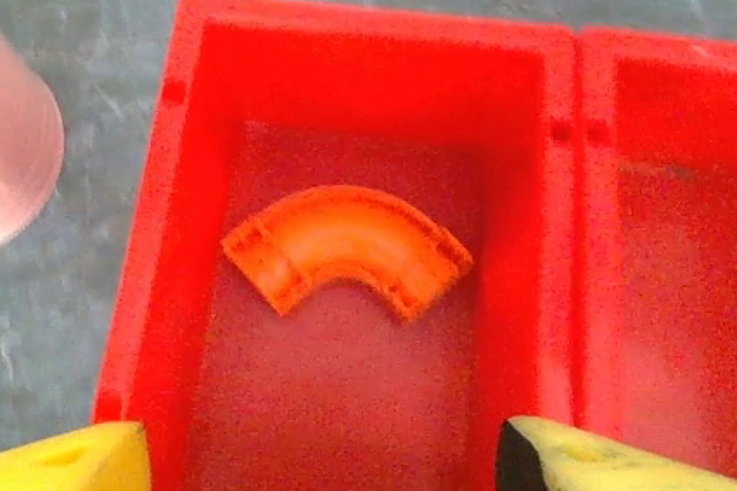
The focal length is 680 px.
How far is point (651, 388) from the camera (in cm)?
24.4
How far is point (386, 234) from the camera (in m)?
0.250
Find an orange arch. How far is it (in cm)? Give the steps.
Location: (348, 246)
Edge pixels: (222, 246), (470, 256)
Size in the image = √((470 - 222)² + (256 - 246)²) = 248 px
Physical size ≈ 8.9 cm
Distance = focal length · physical size / size in the image = 680 · 8.9 / 248 = 24.4 cm
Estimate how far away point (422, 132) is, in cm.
25.8
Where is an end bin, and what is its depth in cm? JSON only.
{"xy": [175, 220], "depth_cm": 19.8}
